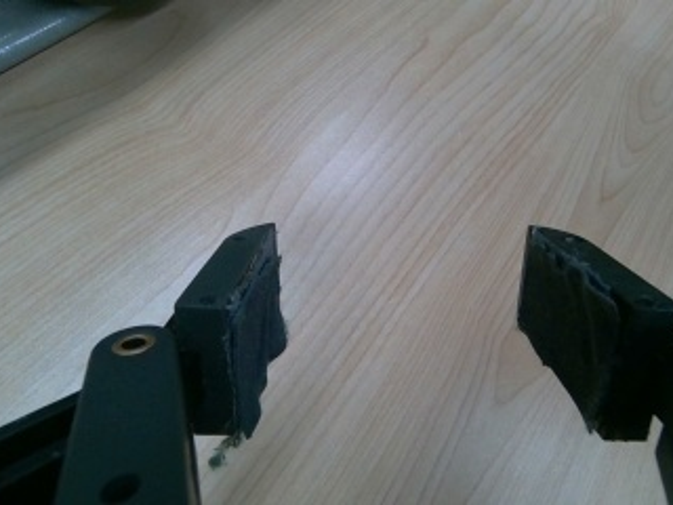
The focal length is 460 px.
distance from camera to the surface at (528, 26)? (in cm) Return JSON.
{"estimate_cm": 27.8}
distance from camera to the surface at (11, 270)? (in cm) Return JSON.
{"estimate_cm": 16.2}
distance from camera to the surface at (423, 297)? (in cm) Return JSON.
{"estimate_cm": 18.9}
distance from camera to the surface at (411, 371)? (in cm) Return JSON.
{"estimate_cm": 17.5}
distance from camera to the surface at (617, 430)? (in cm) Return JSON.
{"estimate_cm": 7.6}
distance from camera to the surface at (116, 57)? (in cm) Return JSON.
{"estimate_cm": 20.6}
